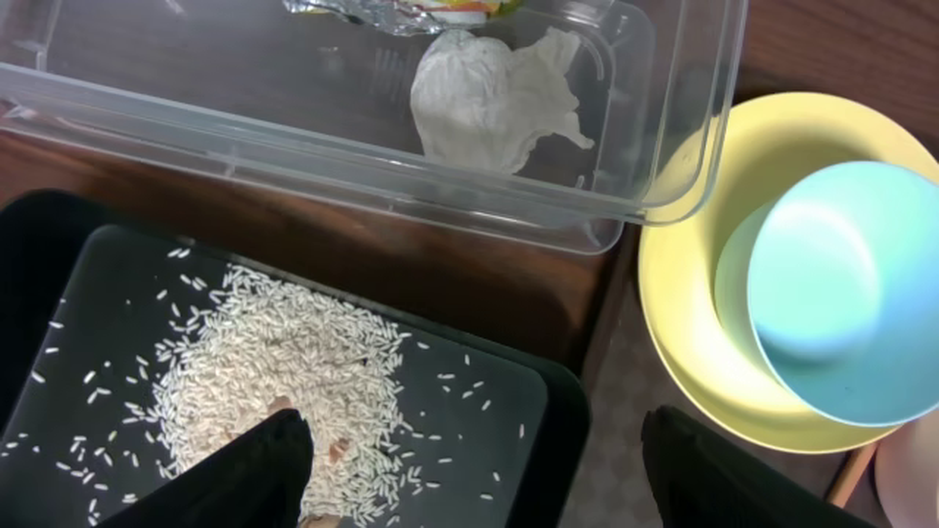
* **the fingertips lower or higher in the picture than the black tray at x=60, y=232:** lower
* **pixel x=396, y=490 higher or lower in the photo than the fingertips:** lower
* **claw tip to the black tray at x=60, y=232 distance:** 24.1 cm
